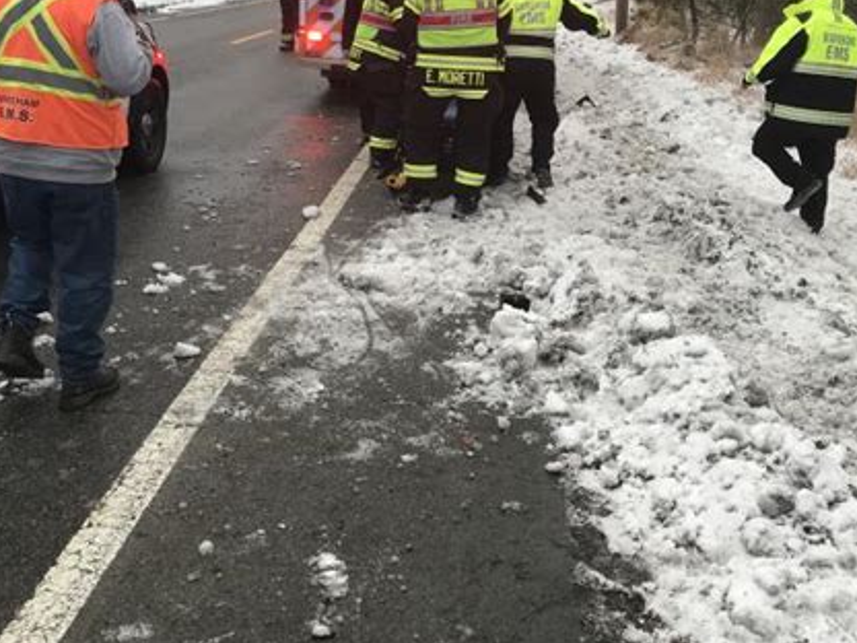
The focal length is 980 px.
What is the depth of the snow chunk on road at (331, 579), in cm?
298.3
